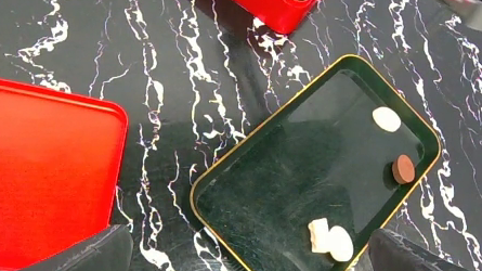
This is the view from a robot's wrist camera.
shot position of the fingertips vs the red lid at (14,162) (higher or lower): lower
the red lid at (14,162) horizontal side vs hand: left
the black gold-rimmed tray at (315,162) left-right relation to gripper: right
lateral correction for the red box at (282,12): right
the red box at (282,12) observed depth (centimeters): 52
